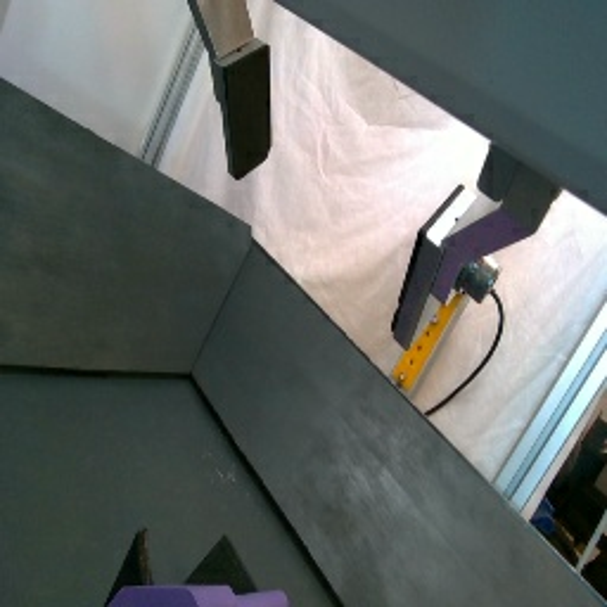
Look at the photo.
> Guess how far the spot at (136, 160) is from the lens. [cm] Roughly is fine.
about 47 centimeters
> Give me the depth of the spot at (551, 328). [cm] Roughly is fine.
about 50 centimeters
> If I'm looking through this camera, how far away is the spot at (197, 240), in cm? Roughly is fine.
about 55 centimeters
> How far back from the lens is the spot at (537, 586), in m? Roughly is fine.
about 0.38 meters
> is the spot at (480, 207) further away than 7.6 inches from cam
nope
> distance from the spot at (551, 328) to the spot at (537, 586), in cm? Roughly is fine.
about 25 centimeters
